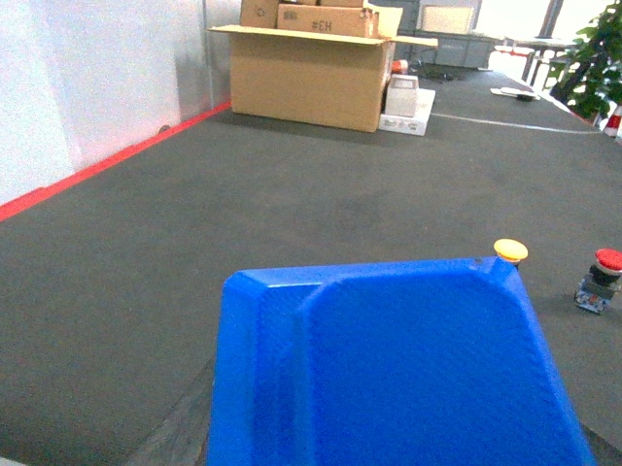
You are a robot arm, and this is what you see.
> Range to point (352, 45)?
around 105.7cm
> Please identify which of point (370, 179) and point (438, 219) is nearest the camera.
point (438, 219)
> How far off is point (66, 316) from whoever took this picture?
around 44.6cm
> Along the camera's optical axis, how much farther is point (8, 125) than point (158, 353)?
around 24.1cm
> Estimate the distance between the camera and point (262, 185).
around 79.2cm
